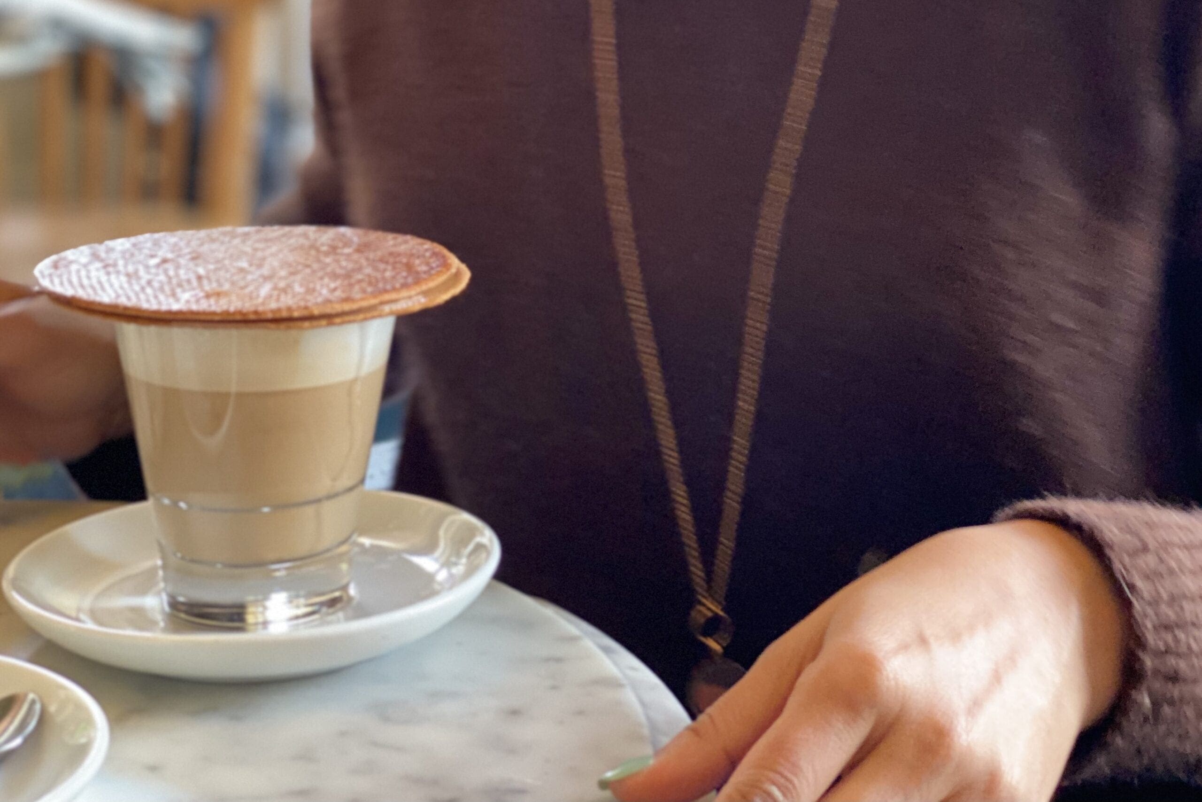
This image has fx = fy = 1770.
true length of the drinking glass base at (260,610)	49 mm
